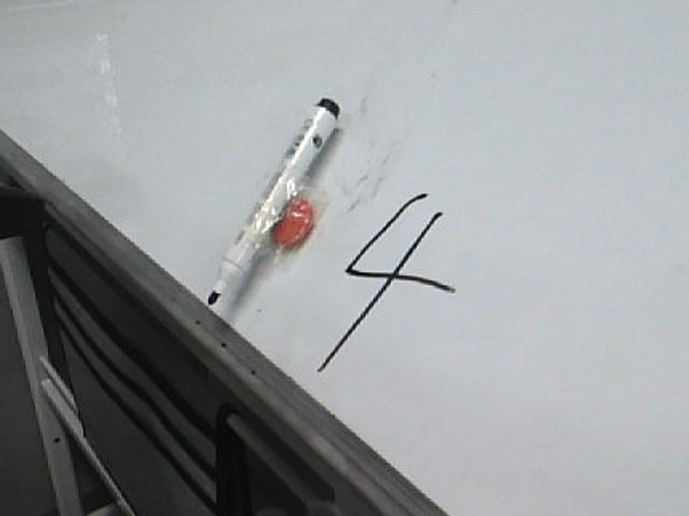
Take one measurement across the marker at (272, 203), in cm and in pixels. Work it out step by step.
True size ≈ 12.7 cm
Edge pixels: (213, 304), (333, 103)
Apparent size = sqrt((333 - 213)^2 + (304 - 103)^2) = 234 px
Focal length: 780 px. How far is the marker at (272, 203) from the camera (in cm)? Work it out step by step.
Distance from the camera = focal length * true size / apparent size = 780 * 12.7 / 234 = 42.3 cm
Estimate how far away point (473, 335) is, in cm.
33.7
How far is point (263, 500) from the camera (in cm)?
47.4
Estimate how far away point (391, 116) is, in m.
0.420
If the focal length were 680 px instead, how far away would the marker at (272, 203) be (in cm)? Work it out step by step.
Distance from the camera = focal length * true size / apparent size = 680 * 12.7 / 234 = 36.9 cm
